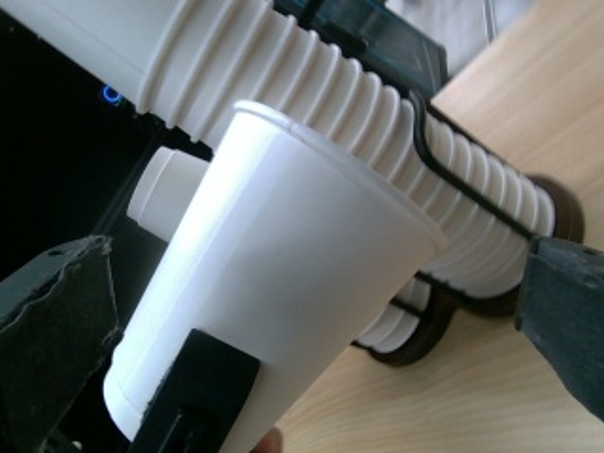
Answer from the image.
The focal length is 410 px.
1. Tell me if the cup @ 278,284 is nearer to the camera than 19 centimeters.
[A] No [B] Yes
[B] Yes
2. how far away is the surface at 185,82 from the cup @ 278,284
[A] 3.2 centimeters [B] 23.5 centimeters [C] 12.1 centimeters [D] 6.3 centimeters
[C] 12.1 centimeters
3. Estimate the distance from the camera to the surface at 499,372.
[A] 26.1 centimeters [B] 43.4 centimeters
[A] 26.1 centimeters
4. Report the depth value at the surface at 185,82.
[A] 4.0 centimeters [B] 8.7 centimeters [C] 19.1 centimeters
[C] 19.1 centimeters
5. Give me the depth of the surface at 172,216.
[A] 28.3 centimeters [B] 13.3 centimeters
[A] 28.3 centimeters
